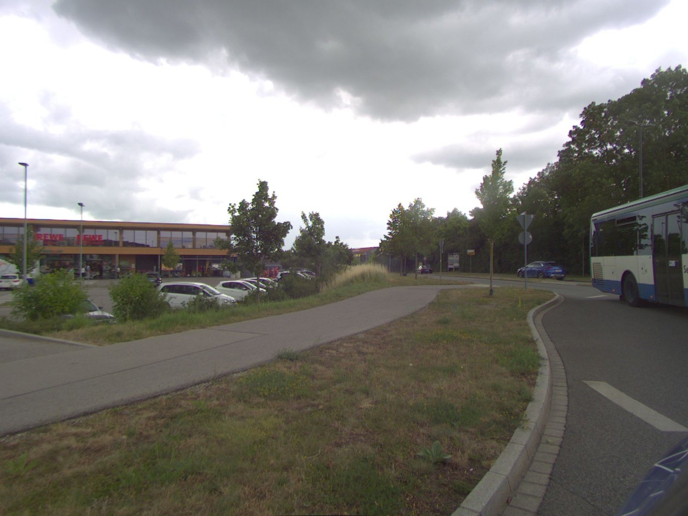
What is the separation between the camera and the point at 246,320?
9496 millimetres

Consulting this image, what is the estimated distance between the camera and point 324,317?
10050 millimetres

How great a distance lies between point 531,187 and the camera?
189ft

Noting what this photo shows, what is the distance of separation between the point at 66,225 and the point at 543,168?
232ft

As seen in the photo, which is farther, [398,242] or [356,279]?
[398,242]

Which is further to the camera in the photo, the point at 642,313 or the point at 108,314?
the point at 108,314

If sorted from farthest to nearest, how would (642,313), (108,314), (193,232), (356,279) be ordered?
(193,232) → (356,279) → (108,314) → (642,313)

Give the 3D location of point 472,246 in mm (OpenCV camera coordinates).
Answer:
(18732, -1588, 63375)

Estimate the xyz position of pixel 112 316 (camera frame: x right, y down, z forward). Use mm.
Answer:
(-6003, 1453, 10808)

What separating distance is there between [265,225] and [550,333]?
12861 millimetres

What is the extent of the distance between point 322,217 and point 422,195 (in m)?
8.40

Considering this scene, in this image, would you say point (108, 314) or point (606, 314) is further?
point (108, 314)

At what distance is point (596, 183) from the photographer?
3417 centimetres

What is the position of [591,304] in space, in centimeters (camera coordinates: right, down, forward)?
(731, 132, 1297)

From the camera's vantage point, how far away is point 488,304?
12.5 m

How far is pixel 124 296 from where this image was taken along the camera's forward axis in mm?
11364

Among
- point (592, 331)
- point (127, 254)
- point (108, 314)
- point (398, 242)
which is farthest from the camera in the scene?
point (127, 254)

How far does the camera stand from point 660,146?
35364mm

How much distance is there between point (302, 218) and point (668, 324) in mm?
27578

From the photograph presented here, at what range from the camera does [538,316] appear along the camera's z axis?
10654mm

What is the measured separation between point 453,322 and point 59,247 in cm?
5953

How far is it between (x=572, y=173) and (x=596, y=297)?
27037 millimetres

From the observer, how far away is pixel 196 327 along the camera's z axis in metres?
8.74
